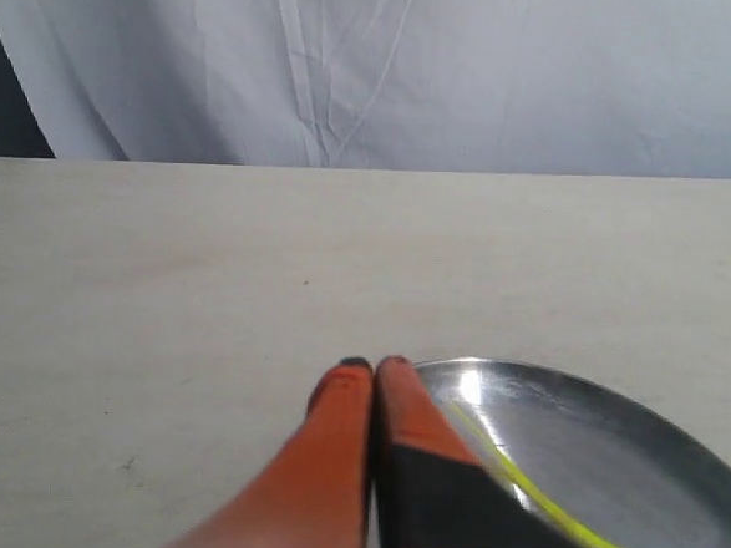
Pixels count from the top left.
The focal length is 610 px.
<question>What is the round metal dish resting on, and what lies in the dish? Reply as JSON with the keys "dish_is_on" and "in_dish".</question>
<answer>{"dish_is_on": "pale tabletop", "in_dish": "thin yellow stick-like object"}</answer>
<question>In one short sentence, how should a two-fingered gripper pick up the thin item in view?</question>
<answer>Close the fingers gently across its narrow width, near the middle, and lift it straight up.</answer>
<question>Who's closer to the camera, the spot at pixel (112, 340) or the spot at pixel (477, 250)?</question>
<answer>spot at pixel (112, 340)</answer>
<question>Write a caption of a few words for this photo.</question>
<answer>Gripper beside a metal dish</answer>
